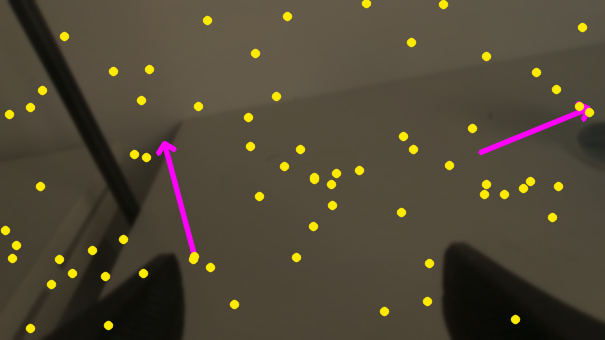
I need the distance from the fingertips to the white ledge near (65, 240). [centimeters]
44.3 cm
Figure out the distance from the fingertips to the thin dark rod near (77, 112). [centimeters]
37.4 cm
